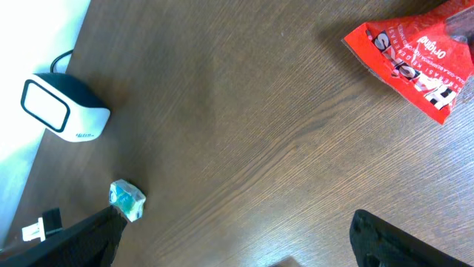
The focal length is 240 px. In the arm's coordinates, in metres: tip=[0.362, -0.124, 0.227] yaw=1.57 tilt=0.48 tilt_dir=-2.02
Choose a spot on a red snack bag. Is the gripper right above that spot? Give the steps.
Red snack bag: pixel (412, 48)
Spot straight below the gripper: (315, 122)
Offset right in the image ~ 0.081 m
Offset up in the image ~ 0.081 m
Image right, in the arm's axes = (cos(yaw), sin(yaw)) = (cos(1.57), sin(1.57)) = (0.001, 1.000)
Image up, in the arm's axes = (-sin(yaw), cos(yaw)) = (-1.000, 0.001)
Move = offset right * image right + offset up * image up = 0.081 * (0.001, 1.000) + 0.081 * (-1.000, 0.001) = (-0.081, 0.081) m
Target = tip + move = (0.362, -0.124) + (-0.081, 0.081) = (0.281, -0.043) m
Distance to move = sqrt((-0.081)**2 + 0.081**2) = 0.115 m
Lined up (within 0.02 m)? 0.115 >= 0.02, so no
